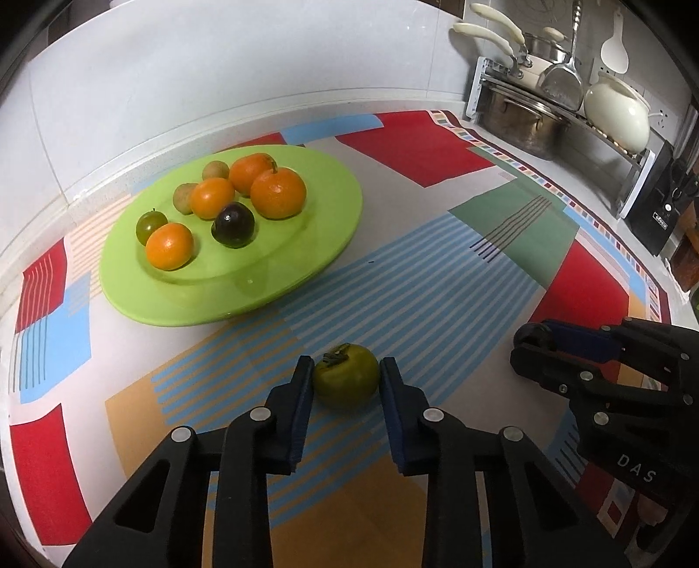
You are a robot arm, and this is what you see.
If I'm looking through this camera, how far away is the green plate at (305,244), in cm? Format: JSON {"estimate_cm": 16.4}
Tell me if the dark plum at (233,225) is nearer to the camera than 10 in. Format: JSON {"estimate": true}
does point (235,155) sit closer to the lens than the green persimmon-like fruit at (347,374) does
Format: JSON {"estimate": false}
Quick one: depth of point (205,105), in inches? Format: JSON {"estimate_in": 8.4}
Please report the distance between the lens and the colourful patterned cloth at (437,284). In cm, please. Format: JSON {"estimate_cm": 16.5}
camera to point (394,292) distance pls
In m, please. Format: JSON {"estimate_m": 0.159}
